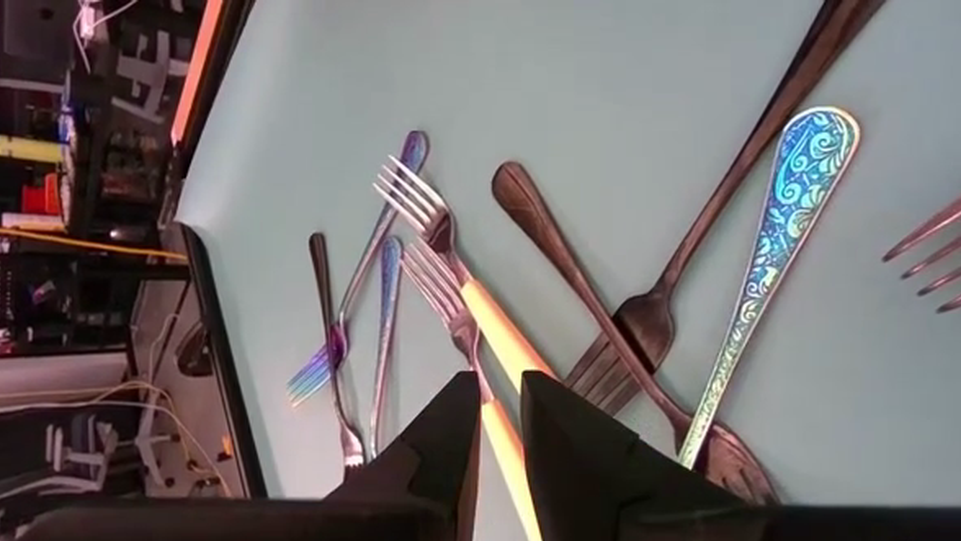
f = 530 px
Distance between end-effector fingertips and the glossy iridescent blue-purple fork at (309, 378)?
A. 0.30 meters
B. 0.05 meters
C. 0.09 meters
D. 0.16 meters
A
Which way should I jog the tool to line it up with the dark handle at (517, 195), left or right?
A. left
B. right
B
From the fingertips, how far forward (along the gripper axis) is the dark handle at (517, 195)?
A. 0.08 meters
B. 0.15 meters
B
